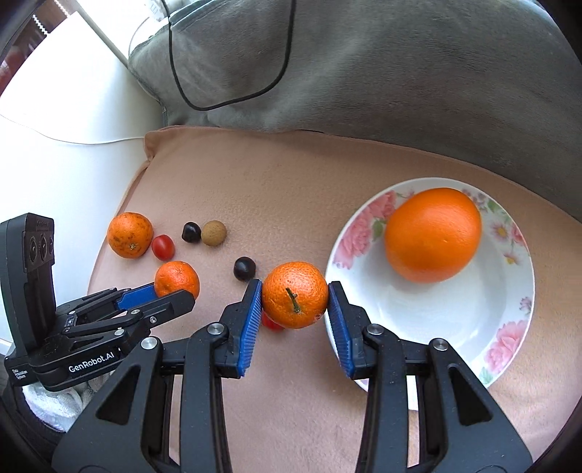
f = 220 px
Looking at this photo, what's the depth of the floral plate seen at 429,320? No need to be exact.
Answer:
142 millimetres from the camera.
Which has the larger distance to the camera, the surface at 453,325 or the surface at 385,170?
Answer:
The surface at 385,170 is further.
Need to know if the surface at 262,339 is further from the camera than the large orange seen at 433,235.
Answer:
Yes.
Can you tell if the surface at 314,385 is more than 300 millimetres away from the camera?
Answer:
No.
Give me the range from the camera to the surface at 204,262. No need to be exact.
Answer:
It's 239 millimetres away.
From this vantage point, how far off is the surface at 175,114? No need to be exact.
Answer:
Somewhere near 332 millimetres.
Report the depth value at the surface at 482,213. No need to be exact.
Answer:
Depth: 139 millimetres.
